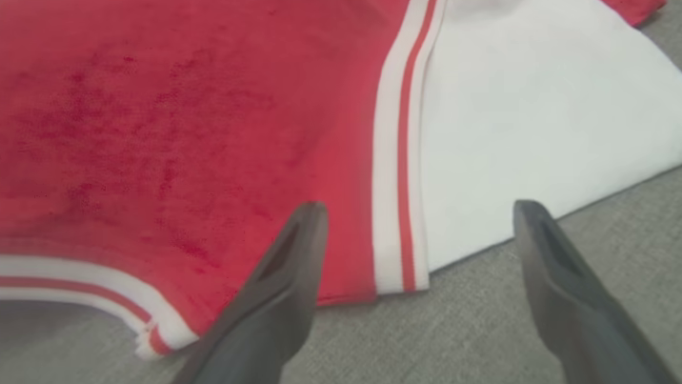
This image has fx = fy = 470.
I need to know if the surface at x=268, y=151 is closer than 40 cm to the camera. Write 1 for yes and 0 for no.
1
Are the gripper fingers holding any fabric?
No, the fingers are open with nothing gripped between them.
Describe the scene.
A red and white piece of clothing with striped white and red trim lies on a gray surface. Two dark gripper fingers reach in from the bottom of the view, spread apart over the fabric and the surface.
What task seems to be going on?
Probably folding or handling a garment.
